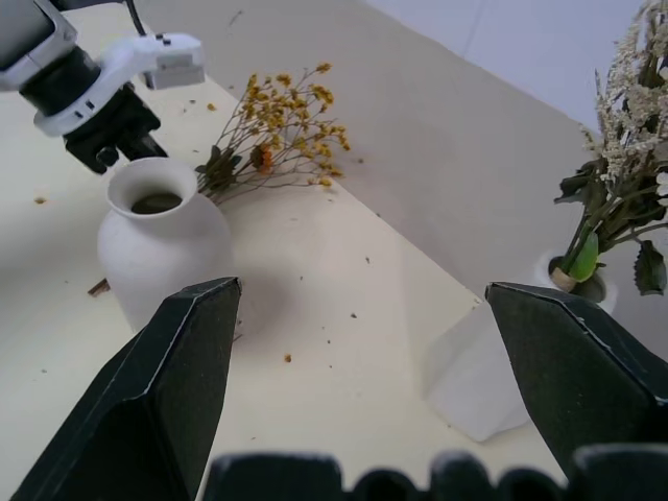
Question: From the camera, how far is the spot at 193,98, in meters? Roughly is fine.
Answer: approx. 0.49m

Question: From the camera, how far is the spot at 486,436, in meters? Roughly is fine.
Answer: approx. 0.29m

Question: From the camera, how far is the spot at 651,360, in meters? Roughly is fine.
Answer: approx. 0.06m

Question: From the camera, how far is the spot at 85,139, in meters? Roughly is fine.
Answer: approx. 0.27m

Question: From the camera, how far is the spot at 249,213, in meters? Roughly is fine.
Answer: approx. 0.39m

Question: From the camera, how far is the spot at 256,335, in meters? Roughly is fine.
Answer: approx. 0.32m

